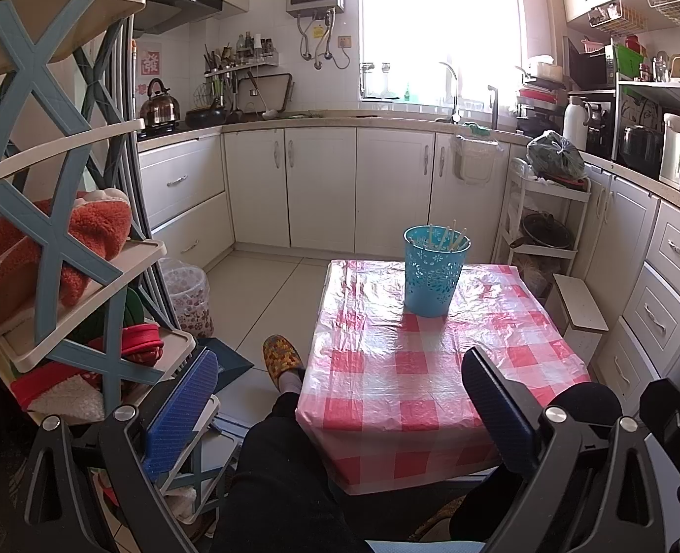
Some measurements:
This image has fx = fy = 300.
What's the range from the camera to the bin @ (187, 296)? Approximately 981mm.
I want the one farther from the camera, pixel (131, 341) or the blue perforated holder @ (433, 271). The blue perforated holder @ (433, 271).
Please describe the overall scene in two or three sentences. A table with a checked covering stands on a tiled kitchen floor, surrounded by white cabinets and a counter that holds a kettle and various other kitchen items. A bright window lies above the sink area, and a shelving rack holding fabric items stands on the left. The legs of a seated person and dark gripper jaws with blue pads are visible in the foreground.
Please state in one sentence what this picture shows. The picture shows a kitchen with white cabinets, viewed from the position of a person seated at a table, with the jaws of two grippers in the foreground.
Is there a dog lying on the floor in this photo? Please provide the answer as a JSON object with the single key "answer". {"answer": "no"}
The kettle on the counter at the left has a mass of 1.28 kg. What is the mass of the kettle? 1.28 kg
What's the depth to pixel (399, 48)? Approximately 1481mm.
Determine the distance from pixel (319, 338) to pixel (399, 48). Approximately 1849mm.
